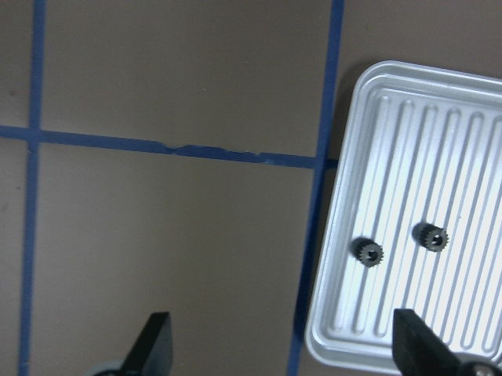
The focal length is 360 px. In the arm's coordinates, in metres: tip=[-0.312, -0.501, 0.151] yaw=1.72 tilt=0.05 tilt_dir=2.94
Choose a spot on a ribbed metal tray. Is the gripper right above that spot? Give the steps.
Ribbed metal tray: at (420, 160)
Where the gripper would land: (263, 242)
Error right in the image ≈ 0.136 m
Error up in the image ≈ 0.069 m
Image right, in the arm's axes = (cos(yaw), sin(yaw)) = (cos(1.72), sin(1.72)) = (-0.149, 0.989)
Image up, in the arm's axes = (-sin(yaw), cos(yaw)) = (-0.989, -0.149)
Move = error right × image right + error up × image up = 0.136 × (-0.149, 0.989) + 0.069 × (-0.989, -0.149) = (-0.089, 0.124) m
Goal = tip + move = (-0.312, -0.501) + (-0.089, 0.124) = (-0.401, -0.377) m
Length of the move = √((-0.089)² + 0.124²) = 0.153 m
Lined up (within 0.02 m)? 0.153 ≥ 0.02, so no
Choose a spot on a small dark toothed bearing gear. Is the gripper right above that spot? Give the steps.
Small dark toothed bearing gear: at (369, 251)
Where the gripper would land: (263, 242)
Error right in the image ≈ 0.089 m
Error up in the image ≈ -0.007 m
Image right, in the arm's axes = (cos(yaw), sin(yaw)) = (cos(1.72), sin(1.72)) = (-0.149, 0.989)
Image up, in the arm's axes = (-sin(yaw), cos(yaw)) = (-0.989, -0.149)
Move = error right × image right + error up × image up = 0.089 × (-0.149, 0.989) + (-0.007) × (-0.989, -0.149) = (-0.006, 0.089) m
Goal = tip + move = (-0.312, -0.501) + (-0.006, 0.089) = (-0.318, -0.412) m
Length of the move = √((-0.006)² + 0.089²) = 0.089 m
Lined up (within 0.02 m)? 0.089 ≥ 0.02, so no
